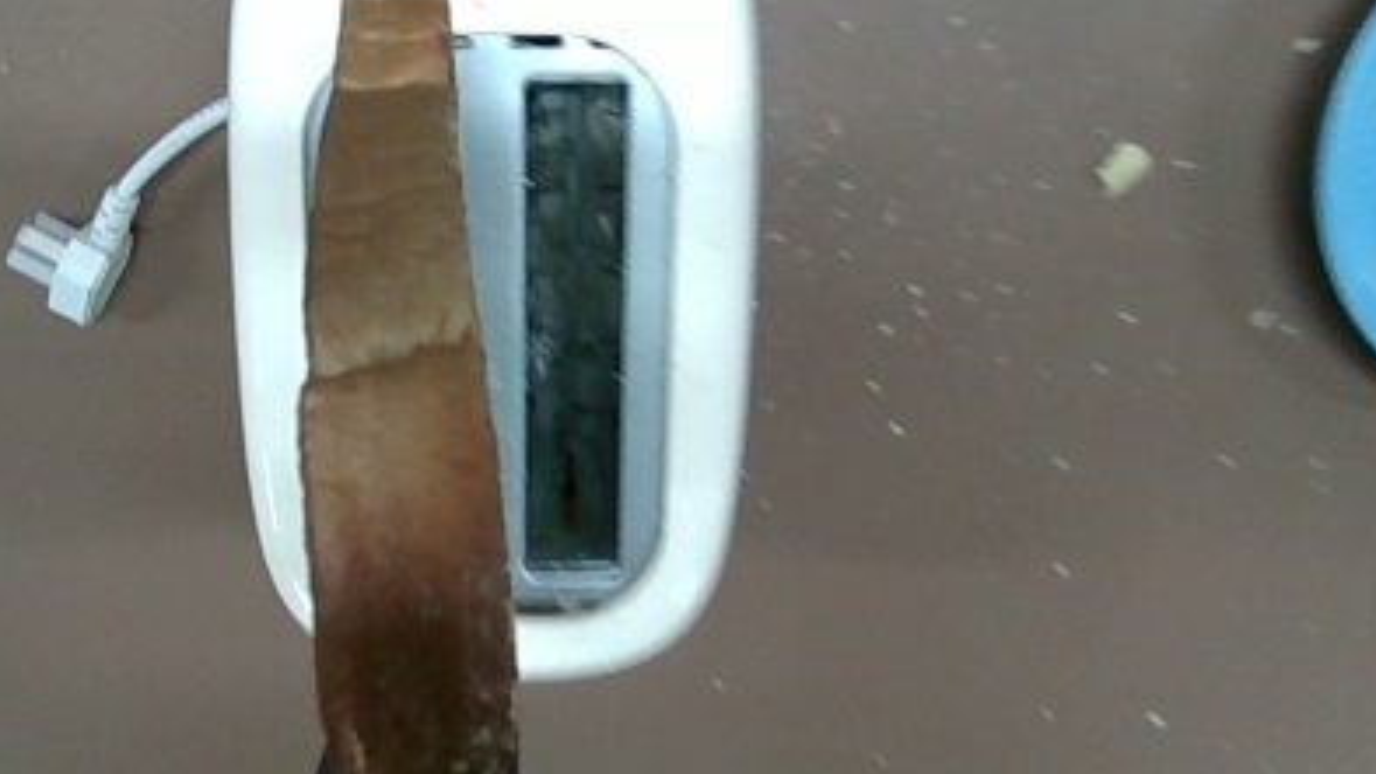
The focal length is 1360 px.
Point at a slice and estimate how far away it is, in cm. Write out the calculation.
Position in the image: (407, 422)
Edge pixels: (298, 409), (487, 395)
Size in pixels = sqrt((487 - 298)**2 + (409 - 395)**2) = 190 px
Physical size ~ 1.9 cm
Depth = focal length * physical size / size in pixels = 1360 * 1.9 / 190 = 13.6 cm
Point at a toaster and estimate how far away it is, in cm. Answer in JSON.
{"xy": [695, 250], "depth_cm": 32.8}
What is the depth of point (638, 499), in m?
0.347
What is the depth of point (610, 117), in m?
0.329
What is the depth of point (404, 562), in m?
0.130
